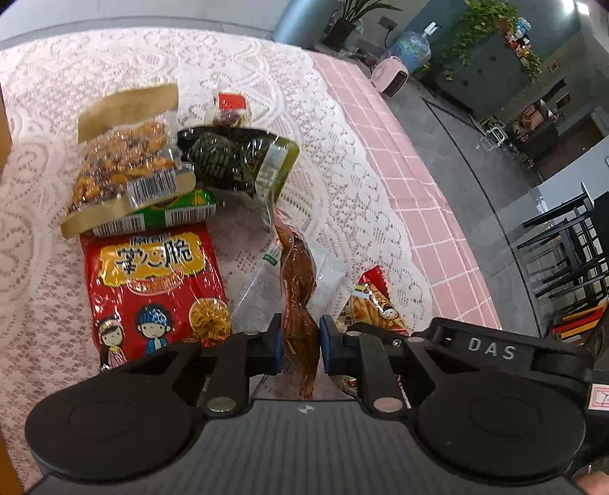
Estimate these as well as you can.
Question: Estimate the distance from the camera to the brown meat-snack pouch at (298, 289). (in m)
Answer: 0.143m

Question: Out of the surface at (216, 352) and the surface at (95, 161), which one is the farther away?
Answer: The surface at (95, 161)

Question: If I'm looking through this camera, how far away is the surface at (316, 238), in m?
Answer: 0.232m

